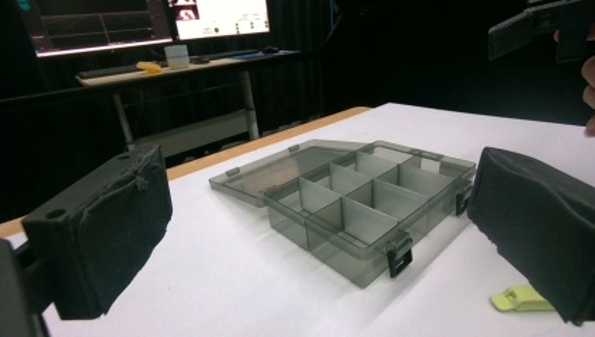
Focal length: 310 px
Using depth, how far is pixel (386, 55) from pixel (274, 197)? 103.5 cm.
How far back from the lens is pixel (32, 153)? 155.2 cm.
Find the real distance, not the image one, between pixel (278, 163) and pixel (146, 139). 147.9 cm.
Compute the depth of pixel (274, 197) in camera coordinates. 32.2 cm.
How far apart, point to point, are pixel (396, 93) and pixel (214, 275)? 108.2 cm.
